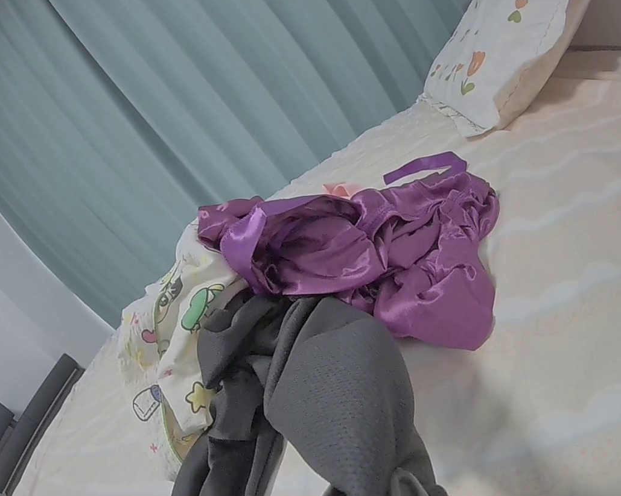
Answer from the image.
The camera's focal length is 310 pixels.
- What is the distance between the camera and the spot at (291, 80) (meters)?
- Looks like 1.356 m.
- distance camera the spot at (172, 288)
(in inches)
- The depth is 10.3 in.
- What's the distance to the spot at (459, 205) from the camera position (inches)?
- It's about 9.6 in away.
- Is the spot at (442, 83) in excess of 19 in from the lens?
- Yes
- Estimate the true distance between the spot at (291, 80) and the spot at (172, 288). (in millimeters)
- Roughly 1342 mm.
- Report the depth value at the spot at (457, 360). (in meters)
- It's 0.157 m away.
